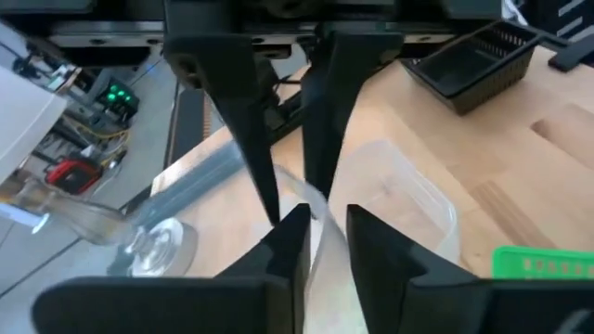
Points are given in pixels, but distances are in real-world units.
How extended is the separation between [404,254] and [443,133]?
1.182ft

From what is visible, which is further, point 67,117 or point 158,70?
point 158,70

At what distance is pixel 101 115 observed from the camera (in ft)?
14.43

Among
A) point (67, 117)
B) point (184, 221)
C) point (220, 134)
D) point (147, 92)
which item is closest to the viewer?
point (184, 221)

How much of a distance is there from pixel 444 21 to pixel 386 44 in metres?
0.03

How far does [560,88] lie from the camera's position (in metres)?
0.33

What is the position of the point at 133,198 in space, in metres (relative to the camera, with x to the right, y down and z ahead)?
(-1.615, 0.273, 2.901)

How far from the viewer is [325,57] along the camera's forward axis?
0.12 meters

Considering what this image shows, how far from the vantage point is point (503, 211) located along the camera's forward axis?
296 millimetres

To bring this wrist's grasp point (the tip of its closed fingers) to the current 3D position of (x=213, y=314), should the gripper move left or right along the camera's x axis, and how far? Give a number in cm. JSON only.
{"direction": "left", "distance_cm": 2.0}

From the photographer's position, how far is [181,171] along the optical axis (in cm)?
70.4

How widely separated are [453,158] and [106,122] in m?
5.15

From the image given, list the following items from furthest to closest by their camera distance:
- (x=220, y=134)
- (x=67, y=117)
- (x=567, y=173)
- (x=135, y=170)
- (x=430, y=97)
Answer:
1. (x=67, y=117)
2. (x=135, y=170)
3. (x=220, y=134)
4. (x=430, y=97)
5. (x=567, y=173)

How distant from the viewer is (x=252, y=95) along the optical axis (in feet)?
0.36

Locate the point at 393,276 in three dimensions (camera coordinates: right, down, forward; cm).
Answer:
(2.0, 2.3, 6.4)

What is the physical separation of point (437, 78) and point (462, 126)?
4.11 inches

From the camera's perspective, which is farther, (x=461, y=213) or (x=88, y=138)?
(x=88, y=138)

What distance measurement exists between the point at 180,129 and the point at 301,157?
301.8 cm

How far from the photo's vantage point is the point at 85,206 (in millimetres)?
434

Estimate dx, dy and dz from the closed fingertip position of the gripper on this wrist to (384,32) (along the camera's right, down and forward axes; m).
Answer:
(0.024, -0.073, 0.009)

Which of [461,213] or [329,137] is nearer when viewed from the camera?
[329,137]

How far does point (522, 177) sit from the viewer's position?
0.30m

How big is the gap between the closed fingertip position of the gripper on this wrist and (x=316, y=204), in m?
0.03

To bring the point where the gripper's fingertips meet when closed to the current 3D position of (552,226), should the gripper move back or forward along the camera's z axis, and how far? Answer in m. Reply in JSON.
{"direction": "forward", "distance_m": 0.157}

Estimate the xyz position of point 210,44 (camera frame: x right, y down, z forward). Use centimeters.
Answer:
(-3.0, -4.2, 10.0)

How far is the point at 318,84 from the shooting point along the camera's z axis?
12.7 centimetres

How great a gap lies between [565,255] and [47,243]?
4.49 metres
